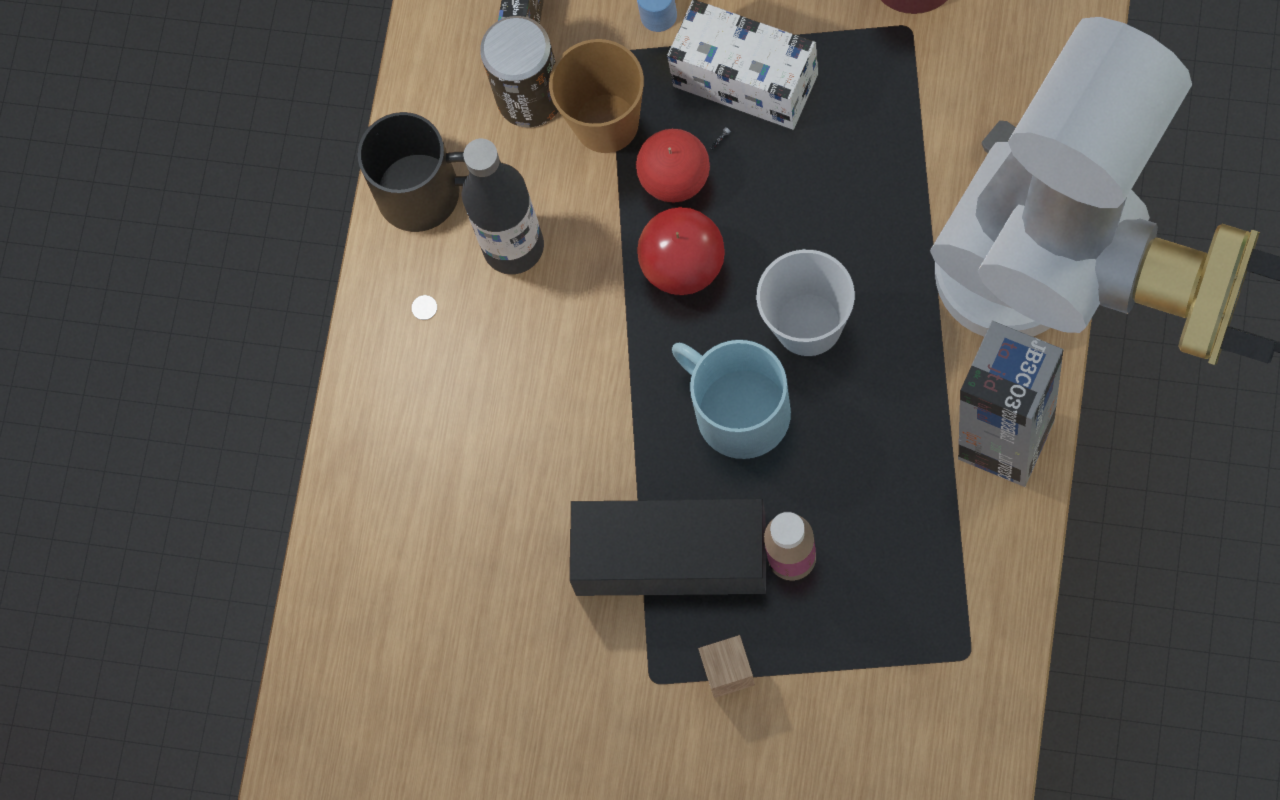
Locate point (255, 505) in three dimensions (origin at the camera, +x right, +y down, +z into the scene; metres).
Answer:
(-0.447, 0.123, 3.675)

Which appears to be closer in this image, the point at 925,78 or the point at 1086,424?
the point at 925,78

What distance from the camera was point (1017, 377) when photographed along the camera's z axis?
8.918ft

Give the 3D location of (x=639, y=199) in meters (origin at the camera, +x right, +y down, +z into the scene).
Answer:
(0.000, -0.192, 3.025)

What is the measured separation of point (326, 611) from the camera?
2.93 m

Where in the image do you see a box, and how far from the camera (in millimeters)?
(743,64), 2976 millimeters

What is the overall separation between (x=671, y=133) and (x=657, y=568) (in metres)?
0.42

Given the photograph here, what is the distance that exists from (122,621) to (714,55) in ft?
3.63

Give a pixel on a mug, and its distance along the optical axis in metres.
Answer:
(738, 396), 2.952 metres

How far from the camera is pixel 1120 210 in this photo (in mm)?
2595

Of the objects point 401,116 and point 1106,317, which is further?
point 1106,317

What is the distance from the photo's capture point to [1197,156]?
145.82 inches

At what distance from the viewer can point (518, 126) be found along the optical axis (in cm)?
306.0

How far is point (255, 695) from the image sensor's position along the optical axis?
3605 mm

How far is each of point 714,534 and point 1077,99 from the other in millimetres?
599

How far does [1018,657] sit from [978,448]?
193 mm

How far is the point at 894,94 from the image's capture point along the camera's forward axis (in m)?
3.04

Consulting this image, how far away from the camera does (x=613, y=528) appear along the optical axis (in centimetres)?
286.7
